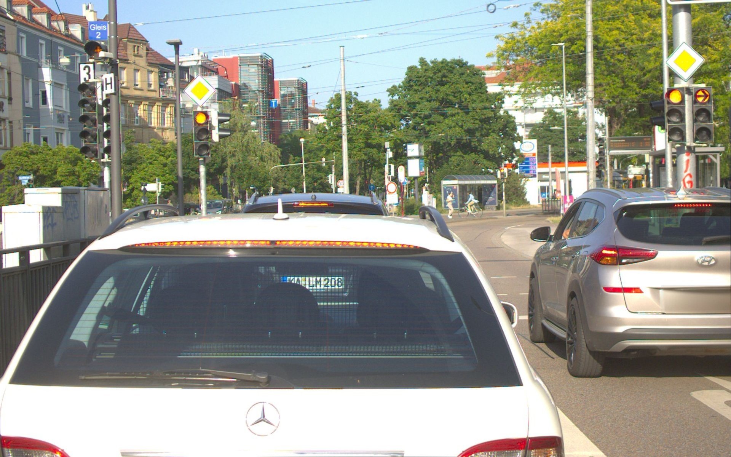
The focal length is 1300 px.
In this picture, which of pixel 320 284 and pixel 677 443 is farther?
pixel 677 443

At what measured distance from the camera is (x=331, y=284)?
367cm

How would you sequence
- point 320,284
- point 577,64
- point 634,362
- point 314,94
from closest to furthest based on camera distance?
point 320,284 < point 634,362 < point 314,94 < point 577,64

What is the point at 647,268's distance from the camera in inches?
411

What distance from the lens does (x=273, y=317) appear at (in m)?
3.46

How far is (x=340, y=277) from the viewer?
11.6 ft

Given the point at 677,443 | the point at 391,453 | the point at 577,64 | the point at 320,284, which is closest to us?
the point at 391,453

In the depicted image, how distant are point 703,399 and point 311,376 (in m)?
7.23

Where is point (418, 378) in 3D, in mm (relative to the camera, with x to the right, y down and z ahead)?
(142, 393, 3335)

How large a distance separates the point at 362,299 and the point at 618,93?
216 feet

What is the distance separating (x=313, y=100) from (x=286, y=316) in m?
51.1

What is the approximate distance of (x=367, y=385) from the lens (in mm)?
3421

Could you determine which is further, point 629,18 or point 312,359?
point 629,18

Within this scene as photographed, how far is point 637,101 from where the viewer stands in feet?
234

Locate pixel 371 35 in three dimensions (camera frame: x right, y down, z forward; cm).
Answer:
(38, -831, 5811)

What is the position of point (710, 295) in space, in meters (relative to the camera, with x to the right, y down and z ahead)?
(2.77, 0.57, 10.39)

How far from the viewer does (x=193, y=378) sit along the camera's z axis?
3355mm

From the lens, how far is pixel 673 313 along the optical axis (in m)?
10.4

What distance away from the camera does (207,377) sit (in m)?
3.45

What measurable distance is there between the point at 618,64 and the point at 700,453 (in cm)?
6201

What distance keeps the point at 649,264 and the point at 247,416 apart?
7581 millimetres

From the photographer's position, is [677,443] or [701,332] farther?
[701,332]

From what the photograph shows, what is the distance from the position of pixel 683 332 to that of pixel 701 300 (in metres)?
0.32
